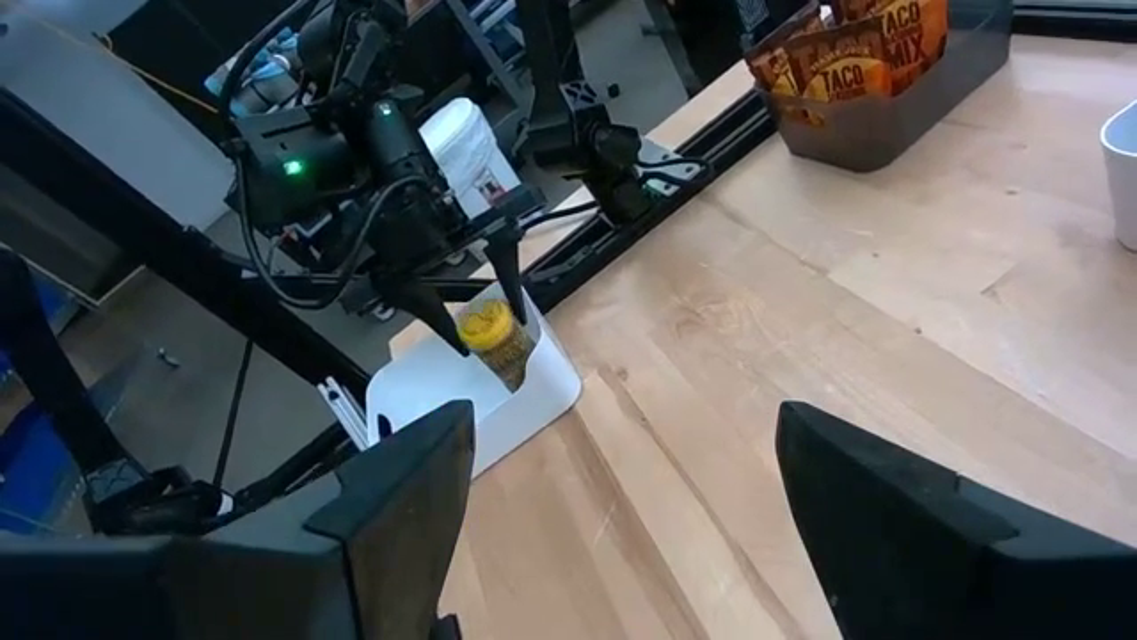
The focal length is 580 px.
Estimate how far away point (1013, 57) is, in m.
0.52
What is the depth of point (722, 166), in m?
0.64
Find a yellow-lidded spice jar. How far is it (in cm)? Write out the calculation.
Position in the image: (491, 331)
Edges: (471, 307), (525, 364)
Size in pixels = √((525 - 471)² + (364 - 307)²) = 79 px
Actual size ≈ 6.6 cm
Distance from the camera = focal length × actual size / size in pixels = 580 × 6.6 / 79 = 48.5 cm
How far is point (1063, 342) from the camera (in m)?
0.34
